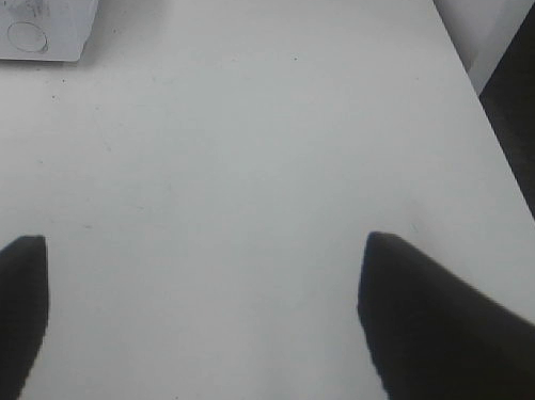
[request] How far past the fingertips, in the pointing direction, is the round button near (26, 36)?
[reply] about 412 millimeters
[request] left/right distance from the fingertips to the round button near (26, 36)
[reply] left: 161 millimeters
